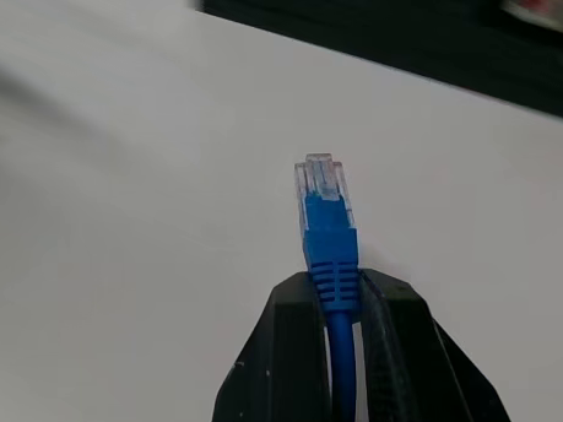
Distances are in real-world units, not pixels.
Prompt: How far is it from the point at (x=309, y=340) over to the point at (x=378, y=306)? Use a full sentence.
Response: Between the point at (x=309, y=340) and the point at (x=378, y=306), the distance is 0.014 m.

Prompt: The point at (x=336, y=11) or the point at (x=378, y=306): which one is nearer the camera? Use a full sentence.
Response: Between the point at (x=378, y=306) and the point at (x=336, y=11), the nearer to the camera turns out to be the point at (x=378, y=306).

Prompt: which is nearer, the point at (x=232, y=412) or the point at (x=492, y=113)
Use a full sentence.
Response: Looking at the point at (x=232, y=412) and the point at (x=492, y=113), the camera sits closer to the point at (x=232, y=412).

